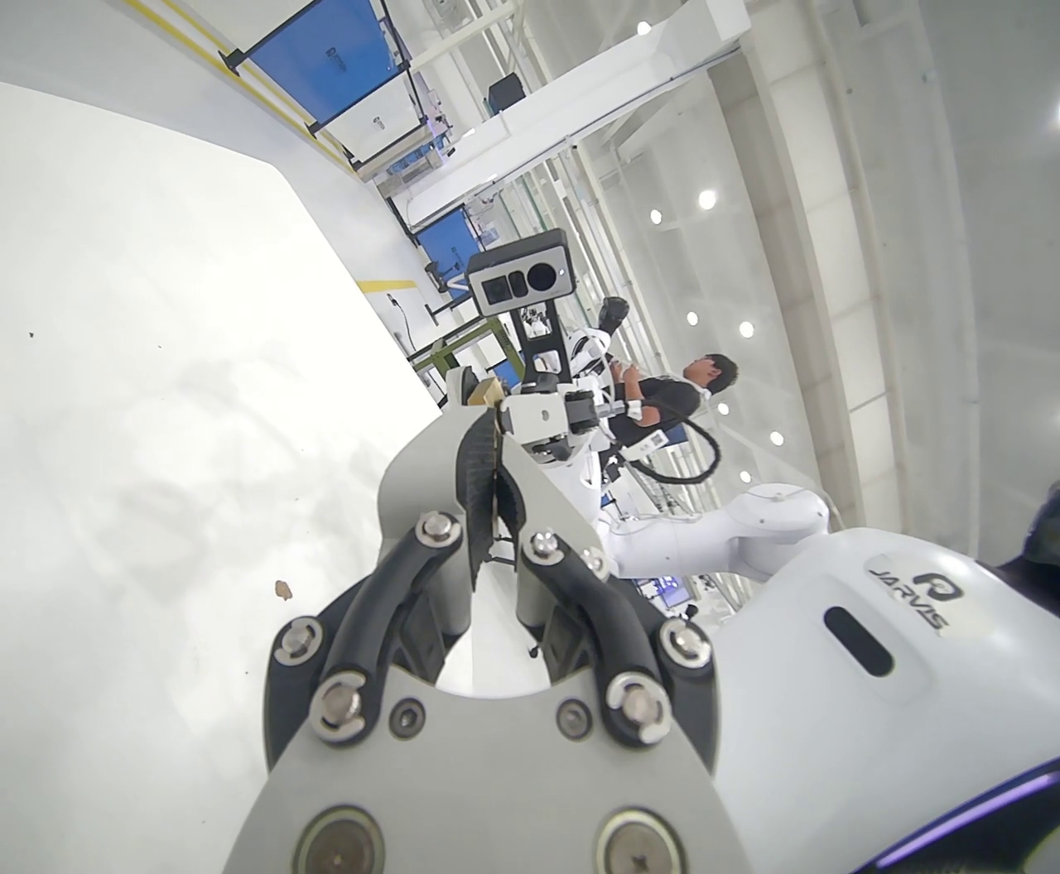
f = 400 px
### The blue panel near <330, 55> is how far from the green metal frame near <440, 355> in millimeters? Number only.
2892

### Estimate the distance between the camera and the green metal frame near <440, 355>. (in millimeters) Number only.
1860

